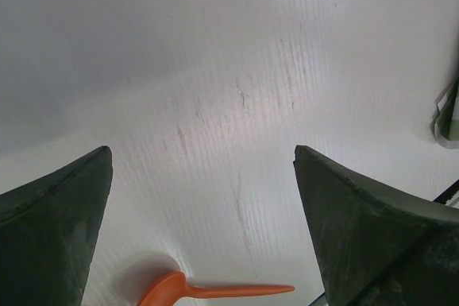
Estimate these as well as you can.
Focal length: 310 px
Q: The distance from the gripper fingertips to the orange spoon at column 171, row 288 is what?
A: Approx. 0.122 metres.
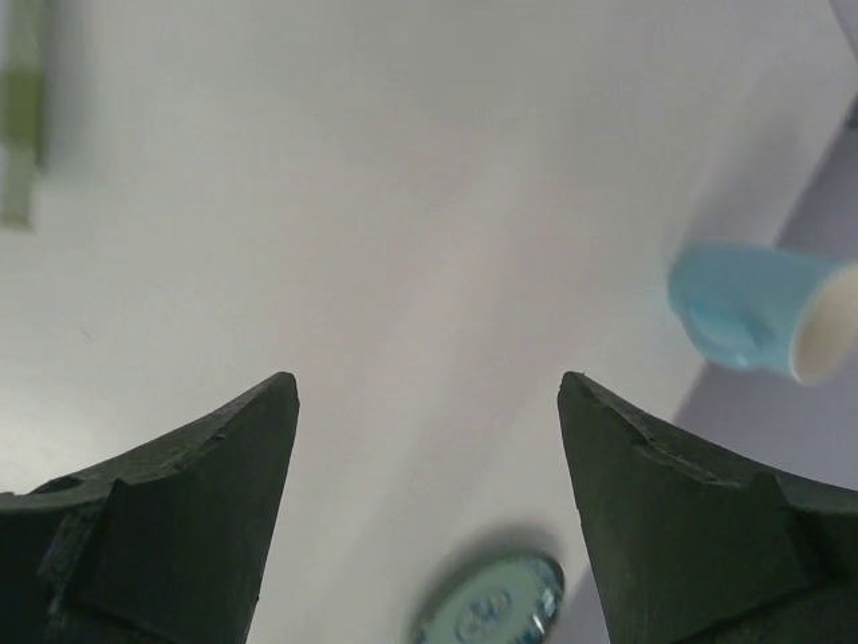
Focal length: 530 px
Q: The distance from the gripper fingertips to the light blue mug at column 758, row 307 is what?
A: Approx. 0.283 metres.
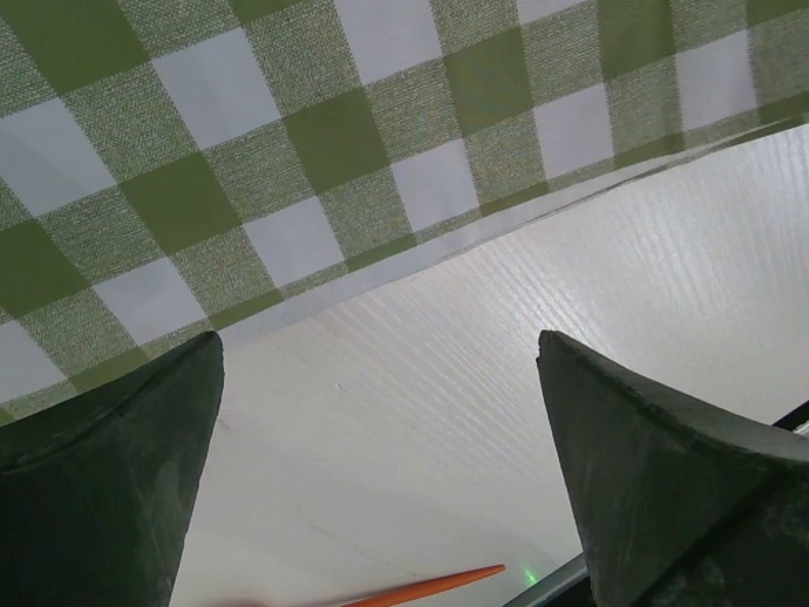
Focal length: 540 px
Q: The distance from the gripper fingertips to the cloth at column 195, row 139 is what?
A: Approx. 0.075 metres.
